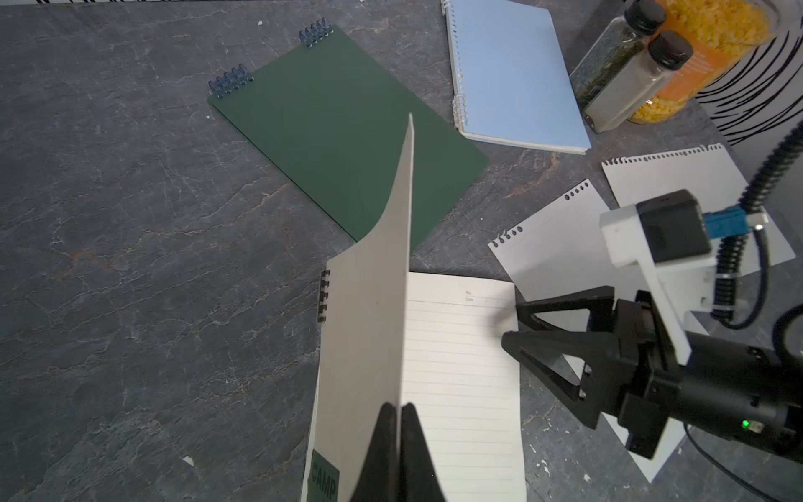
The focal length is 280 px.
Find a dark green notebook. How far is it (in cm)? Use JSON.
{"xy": [322, 108], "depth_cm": 32.3}
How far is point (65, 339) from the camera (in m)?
0.211
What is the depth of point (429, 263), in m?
0.288
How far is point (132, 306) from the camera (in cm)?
22.6
